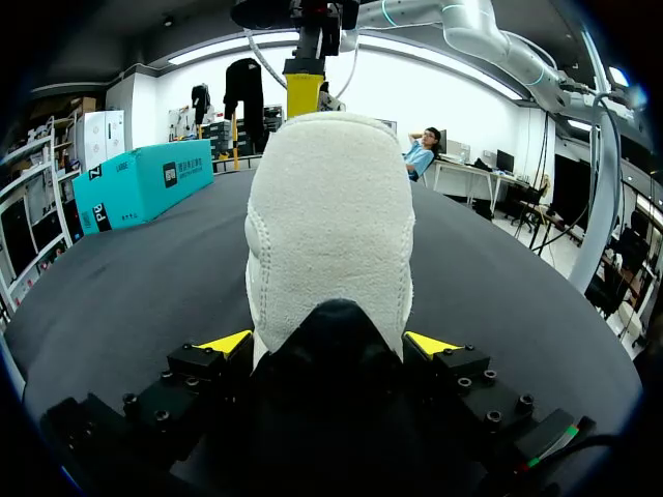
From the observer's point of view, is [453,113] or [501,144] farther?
[501,144]

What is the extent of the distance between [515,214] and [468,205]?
1087 mm

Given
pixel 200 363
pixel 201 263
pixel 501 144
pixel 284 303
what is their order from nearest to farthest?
1. pixel 200 363
2. pixel 284 303
3. pixel 201 263
4. pixel 501 144

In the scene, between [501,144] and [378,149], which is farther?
[501,144]

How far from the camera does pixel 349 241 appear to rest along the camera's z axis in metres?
0.08

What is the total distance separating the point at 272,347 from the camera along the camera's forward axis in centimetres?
8.3

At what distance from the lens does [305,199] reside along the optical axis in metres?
0.08

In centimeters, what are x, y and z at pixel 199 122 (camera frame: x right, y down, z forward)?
(-152.0, -153.0, 187.7)

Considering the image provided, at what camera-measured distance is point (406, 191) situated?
8.1 centimetres

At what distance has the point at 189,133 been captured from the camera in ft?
8.13

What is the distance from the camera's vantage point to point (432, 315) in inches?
5.83

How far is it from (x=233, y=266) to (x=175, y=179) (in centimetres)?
40.1

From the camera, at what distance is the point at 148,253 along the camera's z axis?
22.0cm

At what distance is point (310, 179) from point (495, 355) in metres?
0.16

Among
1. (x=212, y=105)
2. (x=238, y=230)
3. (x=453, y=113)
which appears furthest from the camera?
(x=453, y=113)

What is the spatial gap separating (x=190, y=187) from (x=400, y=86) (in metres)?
3.40

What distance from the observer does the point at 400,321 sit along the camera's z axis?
0.276ft

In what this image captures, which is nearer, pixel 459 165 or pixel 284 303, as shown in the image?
pixel 284 303

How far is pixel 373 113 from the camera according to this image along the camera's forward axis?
267.6 centimetres

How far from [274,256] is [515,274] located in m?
0.27

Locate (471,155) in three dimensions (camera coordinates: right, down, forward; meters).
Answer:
(2.582, -1.780, 3.070)

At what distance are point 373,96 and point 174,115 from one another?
3.10m

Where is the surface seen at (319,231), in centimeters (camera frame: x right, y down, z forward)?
(-0.4, -0.8, 7.7)
